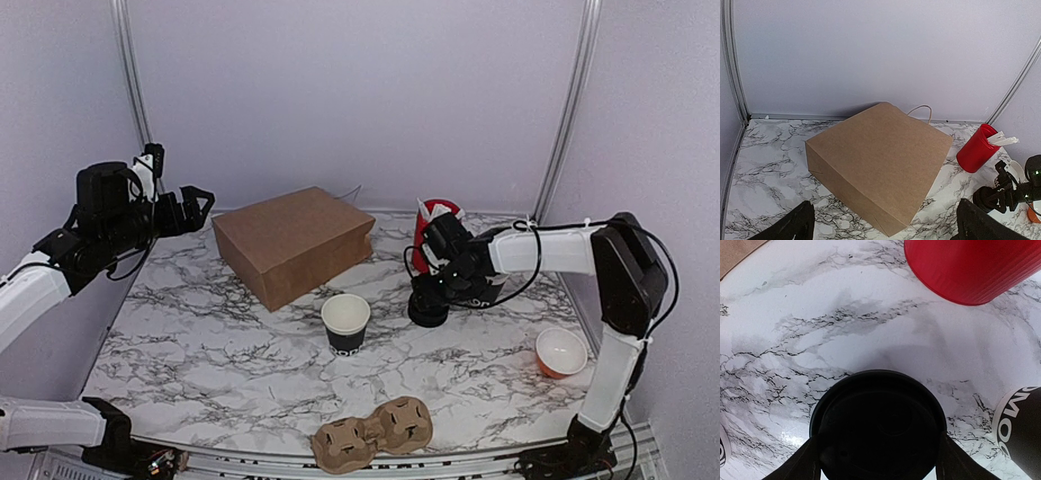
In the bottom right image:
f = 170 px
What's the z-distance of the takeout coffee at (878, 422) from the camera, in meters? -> approx. 0.087 meters
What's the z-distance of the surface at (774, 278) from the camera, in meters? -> approx. 0.134 meters
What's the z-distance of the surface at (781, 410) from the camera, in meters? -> approx. 0.130 meters
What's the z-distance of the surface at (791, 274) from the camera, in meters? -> approx. 0.134 meters
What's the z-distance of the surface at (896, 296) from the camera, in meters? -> approx. 0.132 meters
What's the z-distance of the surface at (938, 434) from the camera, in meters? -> approx. 0.088 meters
